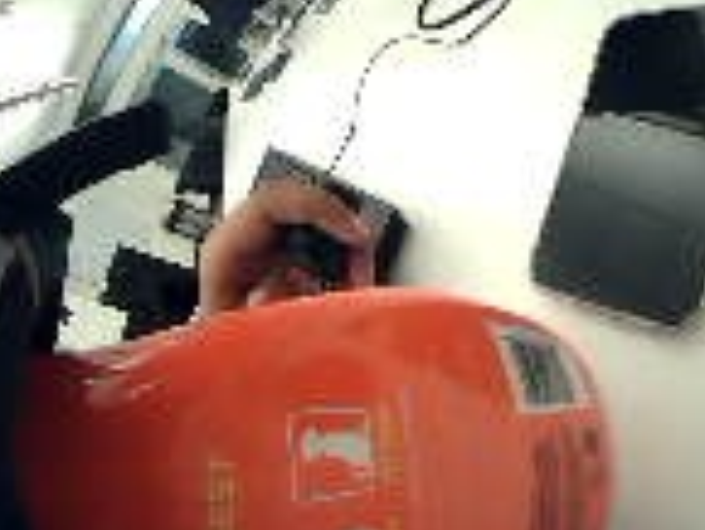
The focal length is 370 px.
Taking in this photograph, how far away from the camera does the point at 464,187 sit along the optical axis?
0.213 m

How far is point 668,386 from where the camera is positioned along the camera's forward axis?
99 mm

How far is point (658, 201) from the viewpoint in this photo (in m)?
0.108

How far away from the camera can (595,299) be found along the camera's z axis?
0.409ft

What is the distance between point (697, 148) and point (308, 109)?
0.452 metres

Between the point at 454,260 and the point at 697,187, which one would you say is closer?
the point at 697,187

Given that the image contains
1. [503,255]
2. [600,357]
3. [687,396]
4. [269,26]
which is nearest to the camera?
[687,396]

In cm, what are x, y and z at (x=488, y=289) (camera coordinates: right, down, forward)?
(6.9, 1.3, 18.1)

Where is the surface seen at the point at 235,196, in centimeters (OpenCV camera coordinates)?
(-19.9, -10.9, 62.7)

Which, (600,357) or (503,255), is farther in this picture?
(503,255)

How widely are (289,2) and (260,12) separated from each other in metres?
0.150

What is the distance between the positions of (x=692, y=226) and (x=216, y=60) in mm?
1320

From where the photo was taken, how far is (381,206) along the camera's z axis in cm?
24.8

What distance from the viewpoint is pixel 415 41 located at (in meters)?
0.319

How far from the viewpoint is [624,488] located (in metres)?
0.101

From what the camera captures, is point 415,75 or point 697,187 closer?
point 697,187

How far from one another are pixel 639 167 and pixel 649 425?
0.356 feet

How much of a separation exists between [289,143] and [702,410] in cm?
50.0

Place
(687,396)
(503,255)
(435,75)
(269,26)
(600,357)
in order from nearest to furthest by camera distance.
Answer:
1. (687,396)
2. (600,357)
3. (503,255)
4. (435,75)
5. (269,26)

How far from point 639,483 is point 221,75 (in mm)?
1339

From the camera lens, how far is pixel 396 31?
36.0 cm

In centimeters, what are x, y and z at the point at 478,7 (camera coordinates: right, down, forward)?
(8.9, -21.7, 25.2)

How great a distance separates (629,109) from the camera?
4.91 inches
